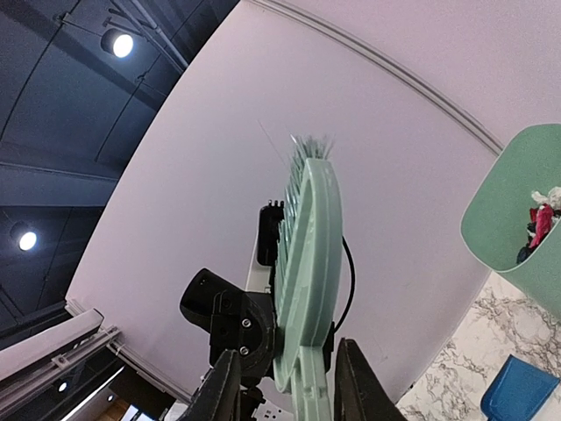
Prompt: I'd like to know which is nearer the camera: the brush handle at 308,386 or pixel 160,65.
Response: The brush handle at 308,386 is closer to the camera.

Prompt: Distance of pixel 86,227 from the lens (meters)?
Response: It's roughly 3.244 m from the lens.

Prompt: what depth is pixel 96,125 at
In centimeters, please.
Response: The camera is 262.7 cm from pixel 96,125.

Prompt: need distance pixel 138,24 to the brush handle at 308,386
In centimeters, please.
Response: 285.8 cm or so.

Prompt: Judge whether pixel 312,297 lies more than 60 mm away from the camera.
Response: yes

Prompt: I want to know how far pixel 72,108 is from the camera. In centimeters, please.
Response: 222.8 cm or so.

